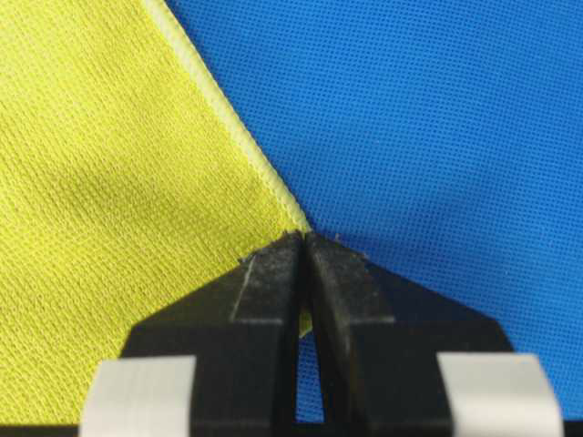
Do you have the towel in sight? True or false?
true
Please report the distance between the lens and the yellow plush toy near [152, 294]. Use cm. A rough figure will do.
This image doesn't seem to have a yellow plush toy in it.
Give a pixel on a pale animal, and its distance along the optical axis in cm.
I can't spot any pale animal.
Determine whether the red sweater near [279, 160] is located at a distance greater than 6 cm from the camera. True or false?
I can't find the red sweater in this picture.
